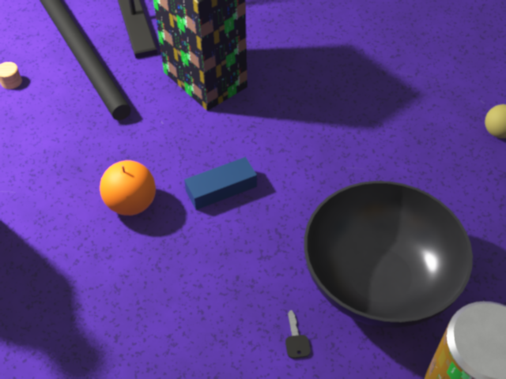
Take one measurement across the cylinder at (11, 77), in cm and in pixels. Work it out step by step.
True size ≈ 3.3 cm
Opposite edges: (11, 62), (11, 88)
Size in pixels = 88 − 62 = 26 px
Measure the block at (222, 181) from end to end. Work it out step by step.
True size ≈ 7.8 cm
Opposite edges: (188, 195), (253, 170)
Size in pixels = √((253 − 188)² + (195 − 170)²) = 70 px
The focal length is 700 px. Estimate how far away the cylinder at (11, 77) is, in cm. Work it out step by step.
Distance = focal length × true size ÷ size in pixels = 700 × 3.3 ÷ 26 = 88.8 cm
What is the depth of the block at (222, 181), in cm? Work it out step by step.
Distance = focal length × true size ÷ size in pixels = 700 × 7.8 ÷ 70 = 78.0 cm
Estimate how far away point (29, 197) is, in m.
0.795
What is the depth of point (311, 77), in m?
0.909
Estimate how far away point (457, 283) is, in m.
0.681
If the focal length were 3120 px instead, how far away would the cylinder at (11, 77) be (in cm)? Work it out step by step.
Distance = focal length × true size ÷ size in pixels = 3120 × 3.3 ÷ 26 = 396.0 cm
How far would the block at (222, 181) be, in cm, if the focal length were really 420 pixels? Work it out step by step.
Distance = focal length × true size ÷ size in pixels = 420 × 7.8 ÷ 70 = 46.8 cm
